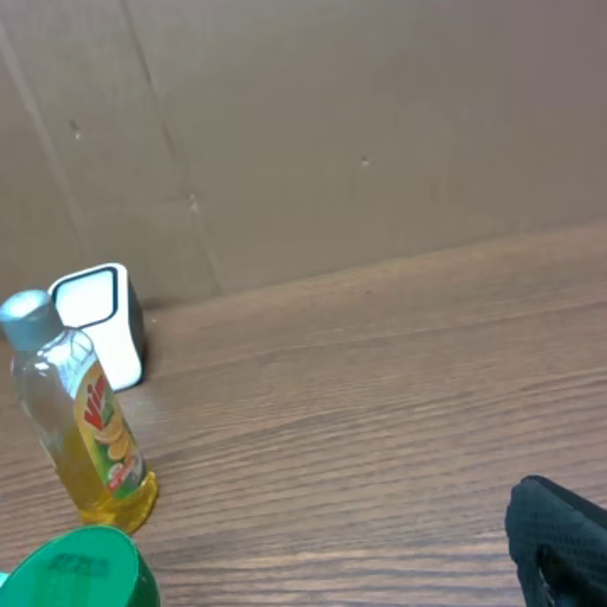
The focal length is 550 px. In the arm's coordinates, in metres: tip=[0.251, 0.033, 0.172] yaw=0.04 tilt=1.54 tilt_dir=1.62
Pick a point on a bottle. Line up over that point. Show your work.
Bottle: at (68, 398)
Going straight down, the gripper lands: below the picture
Error right in the picture ~ -0.134 m
Error up in the picture ~ 0.186 m
Picture right, in the arm's axes = (cos(yaw), sin(yaw)) = (cos(0.04), sin(0.04)) = (0.999, 0.040)
Picture up, in the arm's axes = (-sin(yaw), cos(yaw)) = (-0.040, 0.999)
Move = error right * picture right + error up * picture up = -0.134 * (0.999, 0.040) + 0.186 * (-0.040, 0.999) = (-0.141, 0.180) m
Target = tip + move = (0.251, 0.033) + (-0.141, 0.180) = (0.110, 0.213) m
Distance to move = sqrt((-0.141)**2 + 0.180**2) = 0.229 m
Lined up already (within 0.02 m)? 0.229 >= 0.02, so no
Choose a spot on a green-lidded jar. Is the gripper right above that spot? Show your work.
Green-lidded jar: at (86, 572)
Going straight down, the gripper lands: below the picture
Error right in the picture ~ -0.101 m
Error up in the picture ~ 0.082 m
Picture right, in the arm's axes = (cos(yaw), sin(yaw)) = (cos(0.04), sin(0.04)) = (0.999, 0.040)
Picture up, in the arm's axes = (-sin(yaw), cos(yaw)) = (-0.040, 0.999)
Move = error right * picture right + error up * picture up = -0.101 * (0.999, 0.040) + 0.082 * (-0.040, 0.999) = (-0.104, 0.078) m
Target = tip + move = (0.251, 0.033) + (-0.104, 0.078) = (0.147, 0.111) m
Distance to move = sqrt((-0.104)**2 + 0.078**2) = 0.130 m
Lined up (within 0.02 m)? 0.130 >= 0.02, so no
